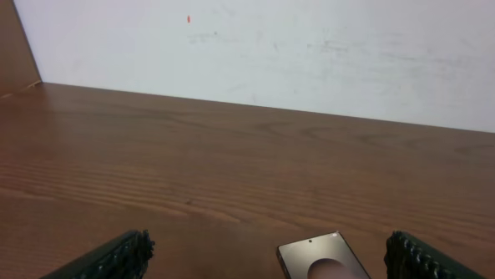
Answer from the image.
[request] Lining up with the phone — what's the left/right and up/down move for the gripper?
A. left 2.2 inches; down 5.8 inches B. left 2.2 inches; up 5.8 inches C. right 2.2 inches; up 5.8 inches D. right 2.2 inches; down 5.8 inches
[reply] D
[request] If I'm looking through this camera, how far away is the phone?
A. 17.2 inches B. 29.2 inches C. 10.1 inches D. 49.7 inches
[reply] C
